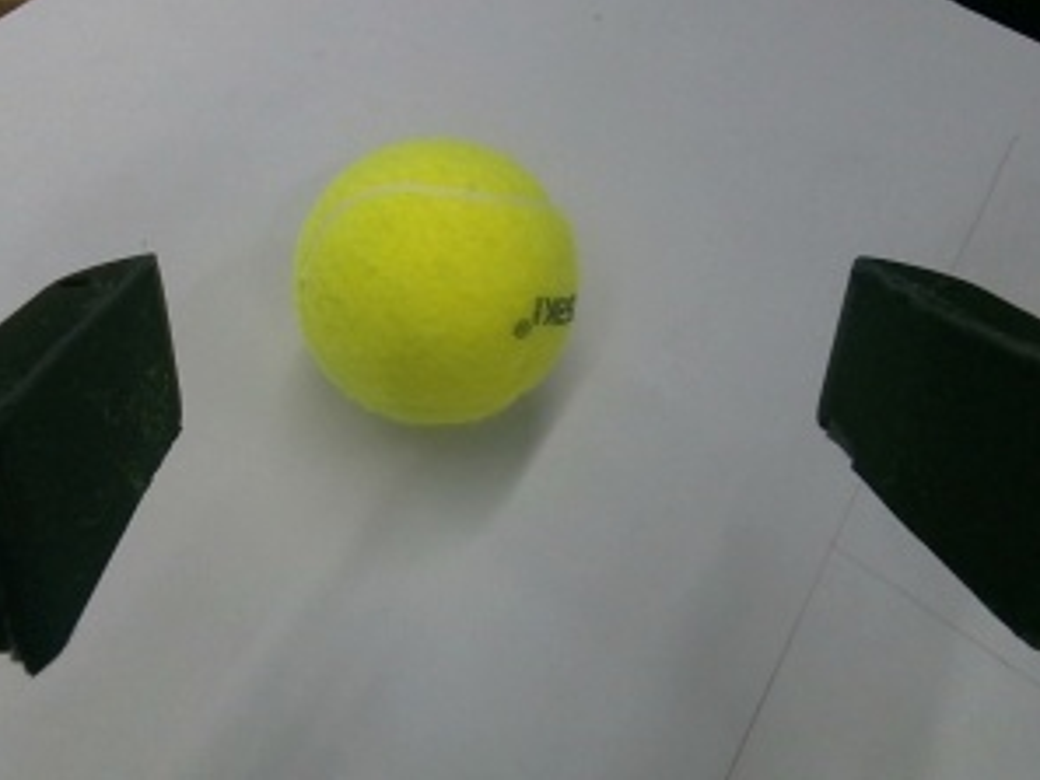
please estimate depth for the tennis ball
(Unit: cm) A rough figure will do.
15
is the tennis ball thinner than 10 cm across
yes
